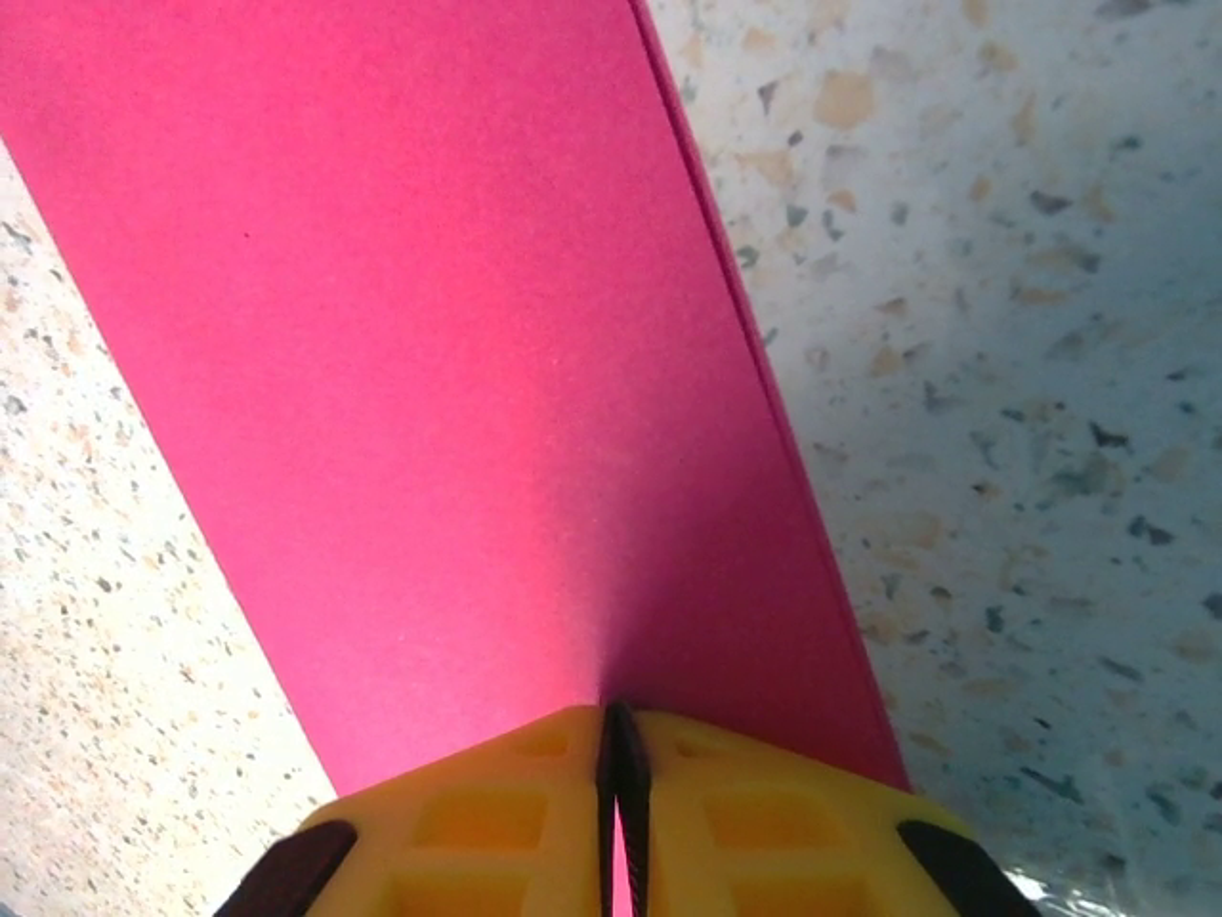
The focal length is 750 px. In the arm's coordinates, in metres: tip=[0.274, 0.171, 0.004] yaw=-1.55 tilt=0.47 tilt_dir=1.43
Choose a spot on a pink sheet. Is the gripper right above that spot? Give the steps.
Pink sheet: pixel (396, 256)
Spot straight below the gripper: (624, 744)
Gap right in the image ~ -0.026 m
Gap up in the image ~ 0.058 m
Image right, in the arm's axes = (cos(yaw), sin(yaw)) = (cos(-1.55), sin(-1.55)) = (0.021, -1.000)
Image up, in the arm's axes = (-sin(yaw), cos(yaw)) = (1.000, 0.021)
Move = gap right * image right + gap up * image up = -0.026 * (0.021, -1.000) + 0.058 * (1.000, 0.021) = (0.057, 0.027) m
New position = tip + move = (0.274, 0.171) + (0.057, 0.027) = (0.331, 0.198) m
Length of the move = sqrt(0.057**2 + 0.027**2) = 0.063 m
Lined up (within 0.02 m)? 0.063 >= 0.02, so no
